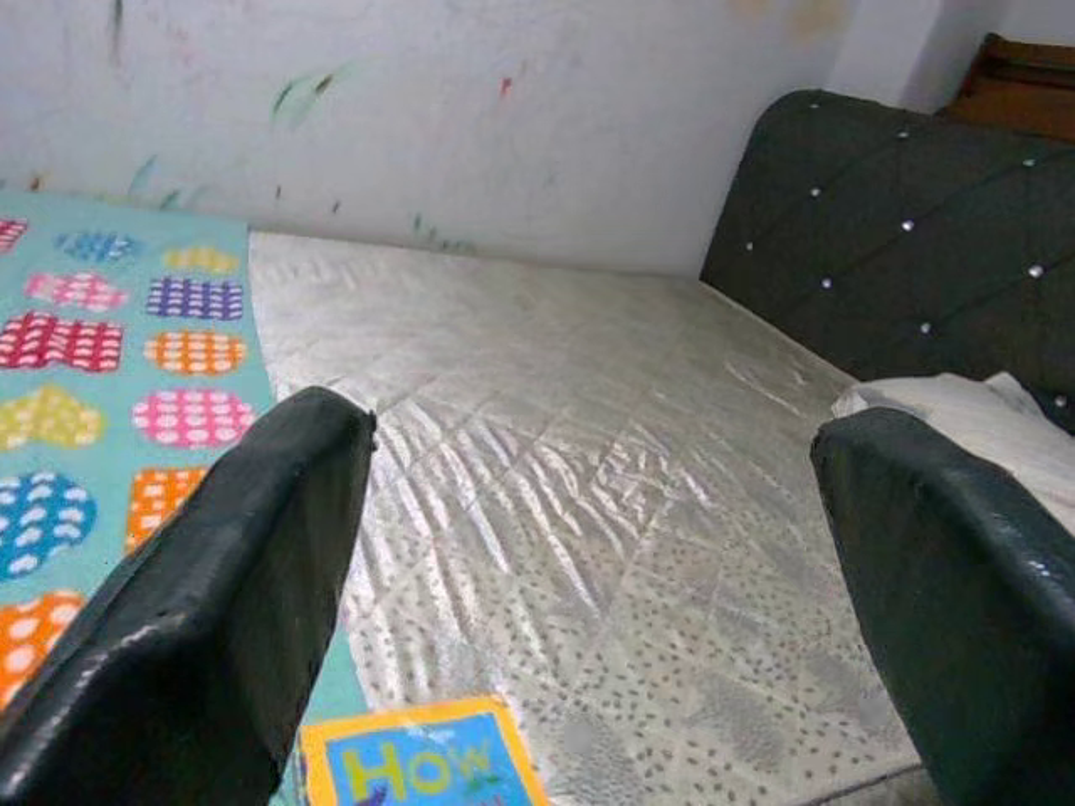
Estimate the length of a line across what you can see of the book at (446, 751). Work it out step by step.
Physical size: about 16.1 cm
Edge pixels: (301, 751), (526, 751)
Size in pixels = 526 - 301 = 225 px
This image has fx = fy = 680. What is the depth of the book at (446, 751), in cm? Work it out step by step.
Depth = focal length * physical size / size in pixels = 680 * 16.1 / 225 = 48.7 cm
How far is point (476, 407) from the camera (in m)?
0.945
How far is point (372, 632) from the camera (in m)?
0.572
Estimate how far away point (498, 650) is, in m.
0.591
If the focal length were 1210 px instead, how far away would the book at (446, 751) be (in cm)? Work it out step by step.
Depth = focal length * physical size / size in pixels = 1210 * 16.1 / 225 = 86.6 cm
